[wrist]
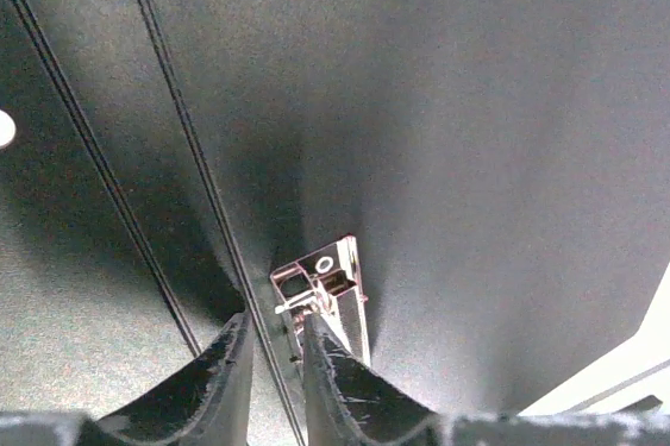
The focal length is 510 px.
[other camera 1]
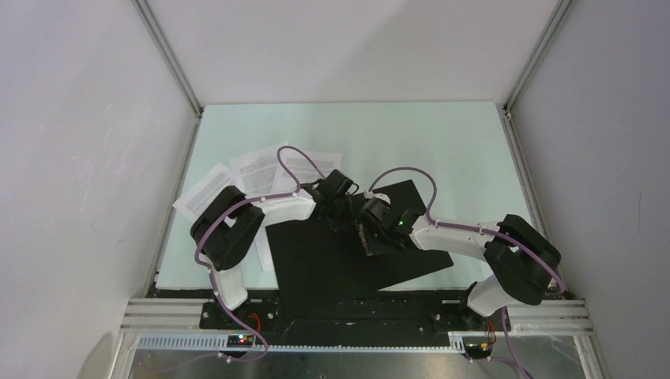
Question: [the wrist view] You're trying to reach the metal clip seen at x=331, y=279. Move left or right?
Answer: Right.

